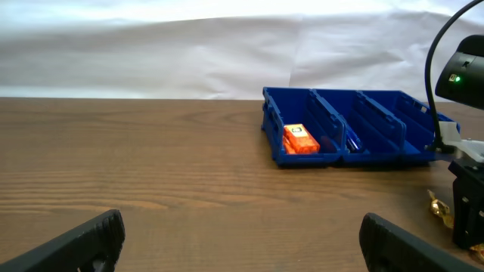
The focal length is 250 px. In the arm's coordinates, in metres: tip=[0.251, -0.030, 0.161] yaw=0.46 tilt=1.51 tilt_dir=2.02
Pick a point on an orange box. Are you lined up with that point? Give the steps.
Orange box: at (305, 144)
Where the gripper would land if lowered vertically: below the picture
Offset right in the picture: about 0.100 m
Offset up in the picture: about 0.266 m
Picture right, in the arm's axes = (cos(yaw), sin(yaw)) = (cos(0.46), sin(0.46)) = (0.896, 0.444)
Picture up, in the arm's axes = (-sin(yaw), cos(yaw)) = (-0.444, 0.896)
Move = offset right * picture right + offset up * picture up = 0.100 * (0.896, 0.444) + 0.266 * (-0.444, 0.896) = (-0.029, 0.283) m
Target = tip + move = (0.251, -0.030) + (-0.029, 0.283) = (0.222, 0.253) m
Length of the move = sqrt((-0.029)^2 + 0.283^2) = 0.284 m
Lined up (within 0.02 m)? 0.284 >= 0.02, so no
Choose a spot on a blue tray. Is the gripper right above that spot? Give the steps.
Blue tray: at (387, 118)
Where the gripper would land if lowered vertically: below the picture
Offset right in the picture: about 0.239 m
Offset up in the picture: about 0.315 m
Picture right, in the arm's axes = (cos(yaw), sin(yaw)) = (cos(0.46), sin(0.46)) = (0.896, 0.444)
Picture up, in the arm's axes = (-sin(yaw), cos(yaw)) = (-0.444, 0.896)
Move = offset right * picture right + offset up * picture up = 0.239 * (0.896, 0.444) + 0.315 * (-0.444, 0.896) = (0.074, 0.388) m
Target = tip + move = (0.251, -0.030) + (0.074, 0.388) = (0.325, 0.358) m
Length of the move = sqrt(0.074^2 + 0.388^2) = 0.395 m
Lined up (within 0.02 m)? 0.395 >= 0.02, so no
